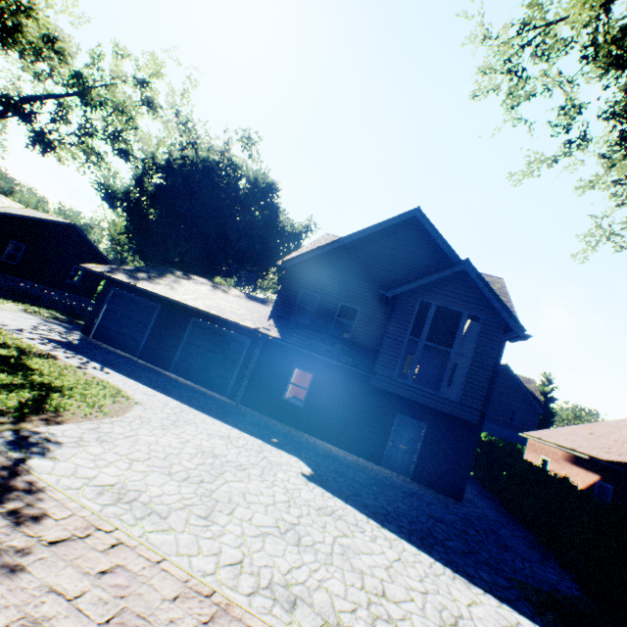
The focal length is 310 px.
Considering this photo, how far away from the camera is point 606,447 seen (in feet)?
47.7

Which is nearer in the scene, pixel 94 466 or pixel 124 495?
pixel 124 495

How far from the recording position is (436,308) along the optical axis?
45.2 feet

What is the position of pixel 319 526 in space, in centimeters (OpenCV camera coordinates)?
(13, 434, 638)

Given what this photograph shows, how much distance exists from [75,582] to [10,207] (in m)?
32.3

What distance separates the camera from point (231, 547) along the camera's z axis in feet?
15.8

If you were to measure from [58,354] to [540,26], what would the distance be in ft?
64.9

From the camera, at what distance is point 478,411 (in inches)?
455

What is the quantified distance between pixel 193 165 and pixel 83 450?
42.3m

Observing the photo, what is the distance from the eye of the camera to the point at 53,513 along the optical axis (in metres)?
4.14

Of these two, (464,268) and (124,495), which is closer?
(124,495)

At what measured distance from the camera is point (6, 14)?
1623 cm

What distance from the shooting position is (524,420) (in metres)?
38.8

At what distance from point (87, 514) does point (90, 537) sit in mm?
485

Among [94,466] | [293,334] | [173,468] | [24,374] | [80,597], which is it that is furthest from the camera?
[293,334]

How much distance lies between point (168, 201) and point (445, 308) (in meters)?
37.4

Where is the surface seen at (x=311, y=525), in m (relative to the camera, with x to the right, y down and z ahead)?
(-0.05, 4.26, 6.29)

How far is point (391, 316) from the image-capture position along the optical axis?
42.5ft

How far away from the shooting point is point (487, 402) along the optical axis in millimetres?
12594

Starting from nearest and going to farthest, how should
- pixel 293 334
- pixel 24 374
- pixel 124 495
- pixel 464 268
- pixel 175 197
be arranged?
1. pixel 124 495
2. pixel 24 374
3. pixel 464 268
4. pixel 293 334
5. pixel 175 197

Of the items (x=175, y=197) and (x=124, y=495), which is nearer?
(x=124, y=495)

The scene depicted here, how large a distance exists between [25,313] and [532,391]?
5218 centimetres

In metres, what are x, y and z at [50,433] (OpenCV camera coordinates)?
(-5.11, 2.33, 6.09)
